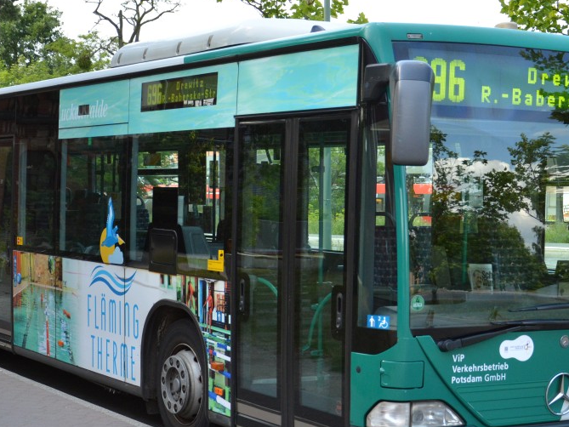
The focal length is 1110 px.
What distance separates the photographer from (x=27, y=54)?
80.5m

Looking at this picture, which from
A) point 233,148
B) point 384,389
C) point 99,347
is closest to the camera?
point 384,389

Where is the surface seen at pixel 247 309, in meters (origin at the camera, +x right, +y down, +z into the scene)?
(-0.25, 0.64, 7.40)

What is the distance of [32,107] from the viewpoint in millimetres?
11093

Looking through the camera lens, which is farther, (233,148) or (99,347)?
(99,347)

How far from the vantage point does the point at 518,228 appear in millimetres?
6428

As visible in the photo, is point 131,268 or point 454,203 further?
point 131,268

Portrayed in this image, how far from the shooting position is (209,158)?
7.98 m

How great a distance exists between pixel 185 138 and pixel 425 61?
256 centimetres

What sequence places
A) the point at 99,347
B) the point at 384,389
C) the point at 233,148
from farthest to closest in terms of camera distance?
the point at 99,347, the point at 233,148, the point at 384,389

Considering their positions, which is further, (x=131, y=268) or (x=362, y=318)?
(x=131, y=268)

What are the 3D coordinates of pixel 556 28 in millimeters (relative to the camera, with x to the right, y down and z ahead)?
(3952, -2686, 16051)

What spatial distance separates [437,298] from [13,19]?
4201 cm

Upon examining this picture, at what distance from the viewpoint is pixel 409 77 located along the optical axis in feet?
19.1

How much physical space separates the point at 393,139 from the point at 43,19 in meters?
76.1

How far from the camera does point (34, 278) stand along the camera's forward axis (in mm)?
10995

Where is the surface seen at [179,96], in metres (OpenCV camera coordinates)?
(-0.80, -0.89, 8.47)

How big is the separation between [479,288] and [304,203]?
1244 mm

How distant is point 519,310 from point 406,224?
0.89m

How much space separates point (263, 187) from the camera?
24.0 ft

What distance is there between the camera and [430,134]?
623 centimetres

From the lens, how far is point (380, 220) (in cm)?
623

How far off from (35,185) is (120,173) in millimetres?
2024
